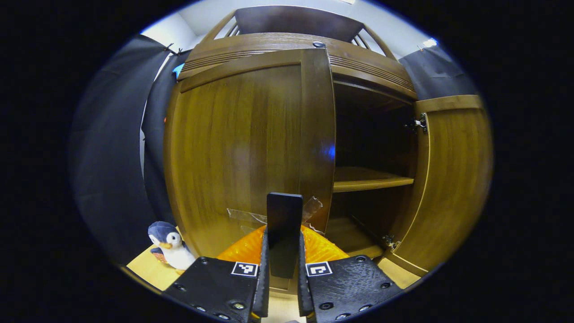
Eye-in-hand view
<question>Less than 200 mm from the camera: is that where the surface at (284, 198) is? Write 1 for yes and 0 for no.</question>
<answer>1</answer>
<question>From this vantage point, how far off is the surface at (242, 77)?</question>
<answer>139 mm</answer>
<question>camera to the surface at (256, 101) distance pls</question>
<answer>140 mm</answer>
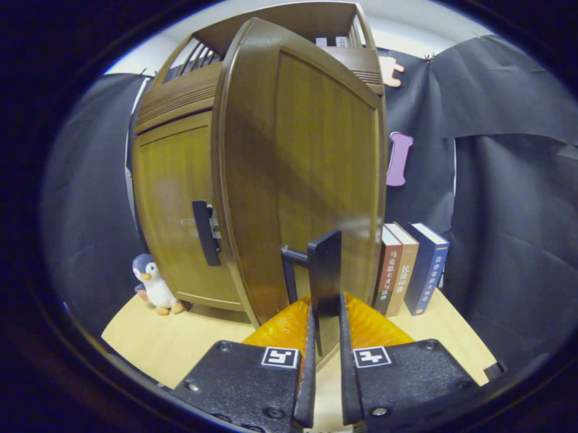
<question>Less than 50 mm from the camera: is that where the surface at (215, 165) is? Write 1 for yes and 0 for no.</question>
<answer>0</answer>
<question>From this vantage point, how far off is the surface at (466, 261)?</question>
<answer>596 mm</answer>
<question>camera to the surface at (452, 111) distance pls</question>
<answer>555 mm</answer>
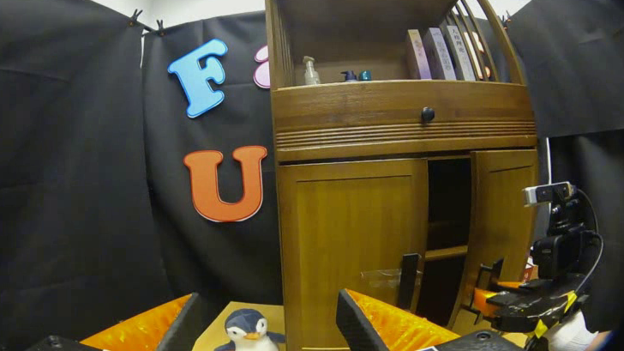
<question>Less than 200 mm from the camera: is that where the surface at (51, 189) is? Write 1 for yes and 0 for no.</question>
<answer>0</answer>
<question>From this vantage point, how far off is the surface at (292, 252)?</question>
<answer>468 mm</answer>
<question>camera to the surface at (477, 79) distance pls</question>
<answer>617 mm</answer>
